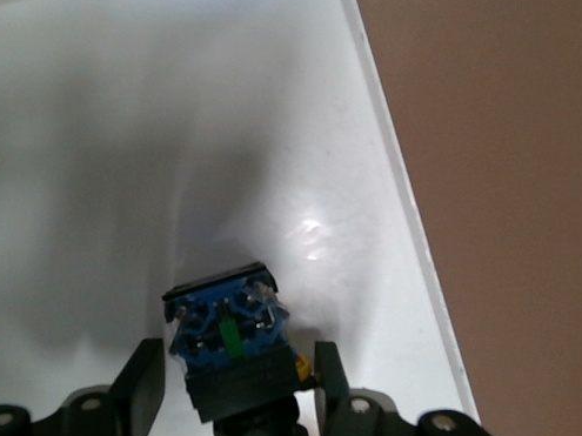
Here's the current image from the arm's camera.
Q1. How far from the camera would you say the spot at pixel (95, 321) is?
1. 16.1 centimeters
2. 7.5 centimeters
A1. 1

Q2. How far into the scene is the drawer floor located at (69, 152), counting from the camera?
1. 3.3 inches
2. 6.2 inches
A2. 2

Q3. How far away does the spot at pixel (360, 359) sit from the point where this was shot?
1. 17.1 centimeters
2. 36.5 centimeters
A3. 1

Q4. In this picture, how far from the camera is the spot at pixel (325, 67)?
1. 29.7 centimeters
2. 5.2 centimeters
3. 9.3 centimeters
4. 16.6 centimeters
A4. 4

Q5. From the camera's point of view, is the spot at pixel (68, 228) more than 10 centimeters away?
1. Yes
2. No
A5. 1

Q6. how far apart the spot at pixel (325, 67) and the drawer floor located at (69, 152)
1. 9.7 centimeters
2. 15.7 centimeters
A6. 1

